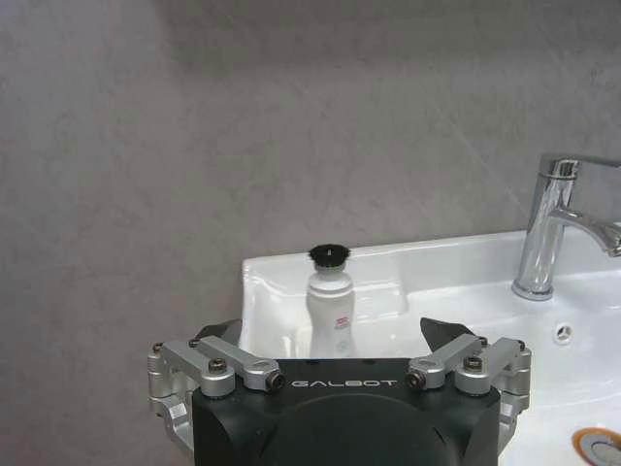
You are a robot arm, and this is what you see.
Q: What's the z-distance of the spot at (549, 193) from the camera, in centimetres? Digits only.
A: 46.2
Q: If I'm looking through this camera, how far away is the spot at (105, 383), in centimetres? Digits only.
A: 56.3
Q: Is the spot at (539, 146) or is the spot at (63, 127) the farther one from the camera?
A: spot at (539, 146)
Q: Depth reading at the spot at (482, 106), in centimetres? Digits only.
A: 50.9
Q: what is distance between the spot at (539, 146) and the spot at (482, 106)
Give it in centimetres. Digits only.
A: 10.7
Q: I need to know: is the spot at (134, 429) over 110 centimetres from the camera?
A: no
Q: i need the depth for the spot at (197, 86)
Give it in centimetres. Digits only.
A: 45.6
